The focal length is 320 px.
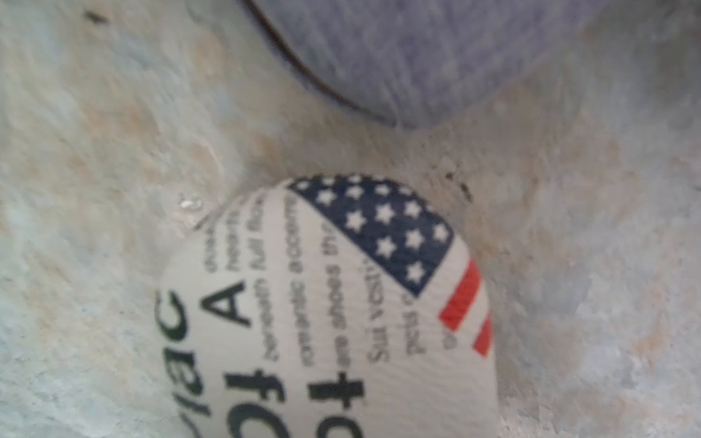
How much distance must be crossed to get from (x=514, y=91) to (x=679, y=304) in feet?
0.248

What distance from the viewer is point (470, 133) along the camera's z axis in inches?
2.74

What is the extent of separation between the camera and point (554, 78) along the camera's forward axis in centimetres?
6.7

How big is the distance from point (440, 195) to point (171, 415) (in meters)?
0.091

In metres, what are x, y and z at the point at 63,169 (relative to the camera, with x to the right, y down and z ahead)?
(-0.058, -0.009, 0.069)

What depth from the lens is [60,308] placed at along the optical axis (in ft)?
0.253

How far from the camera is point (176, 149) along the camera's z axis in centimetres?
6.9

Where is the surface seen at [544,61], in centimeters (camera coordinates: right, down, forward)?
(3.9, -3.0, 6.7)

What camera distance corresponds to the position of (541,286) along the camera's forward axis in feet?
0.262

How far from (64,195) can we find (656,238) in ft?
0.450

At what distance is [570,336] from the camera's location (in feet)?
0.276

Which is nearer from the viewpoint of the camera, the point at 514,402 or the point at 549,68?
the point at 549,68

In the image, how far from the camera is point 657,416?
9.3cm

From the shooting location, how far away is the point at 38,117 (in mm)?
67

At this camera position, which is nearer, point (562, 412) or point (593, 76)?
point (593, 76)

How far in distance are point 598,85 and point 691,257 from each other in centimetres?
5.3
